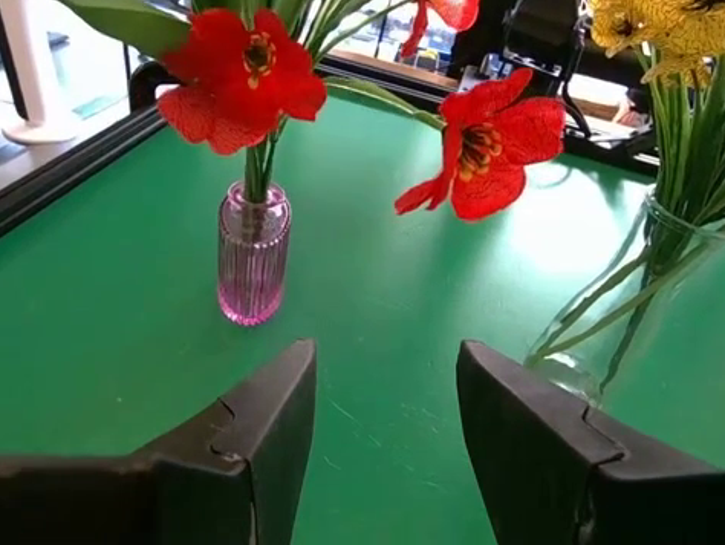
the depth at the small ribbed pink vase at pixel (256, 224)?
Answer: Somewhere near 11 inches.
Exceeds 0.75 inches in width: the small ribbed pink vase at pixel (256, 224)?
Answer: Yes.
